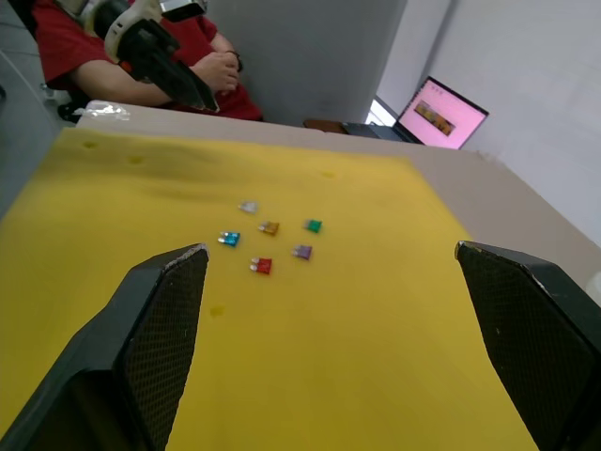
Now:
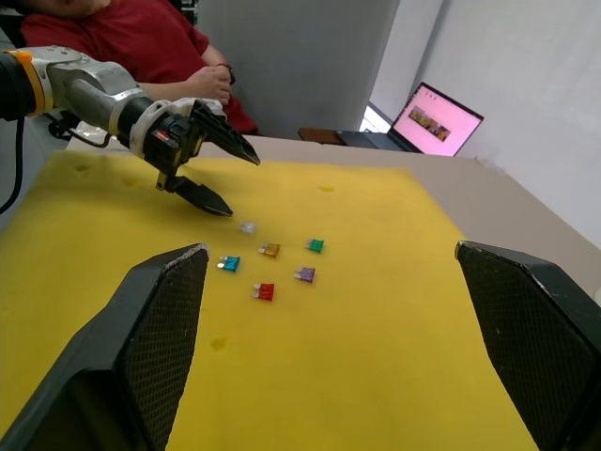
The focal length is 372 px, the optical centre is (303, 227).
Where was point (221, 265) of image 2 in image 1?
[221, 240]
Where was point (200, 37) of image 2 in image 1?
[209, 24]
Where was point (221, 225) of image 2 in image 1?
[222, 204]
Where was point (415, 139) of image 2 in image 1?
[420, 133]
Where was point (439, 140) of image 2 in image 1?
[443, 134]
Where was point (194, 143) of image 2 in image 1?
moved
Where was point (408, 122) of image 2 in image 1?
[414, 116]
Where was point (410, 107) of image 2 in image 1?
[416, 101]
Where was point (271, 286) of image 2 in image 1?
[269, 261]
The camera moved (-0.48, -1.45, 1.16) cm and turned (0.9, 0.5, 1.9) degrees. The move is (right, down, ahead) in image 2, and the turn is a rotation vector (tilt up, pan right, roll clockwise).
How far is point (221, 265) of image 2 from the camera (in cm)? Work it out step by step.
Same point in image 1: (221, 240)
Lens distortion: small
Corrected for the turn = (221, 240) rotated by (-0.9, -0.5, -1.9) degrees = (218, 249)
Shift in y = 249 − 265 = -16 px
Pixels from centre = 249 − 227 = 22 px
Depth = (focal length × move down − pixels from centre × move ahead) ÷ shift = (372 × (-1.45) − 22 × 1.16) ÷ (-16) = (-539.4 − 25.52) ÷ (-16) = -564.92 ÷ (-16) = 35.3 cm
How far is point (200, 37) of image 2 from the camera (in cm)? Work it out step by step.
Same point in image 1: (209, 24)
Lens distortion: small
Corrected for the turn = (209, 24) rotated by (-0.9, -0.5, -1.9) degrees = (200, 34)
Shift in y = 34 − 37 = -3 px, too small to triangulate
Depth ≈ 103.4 cm
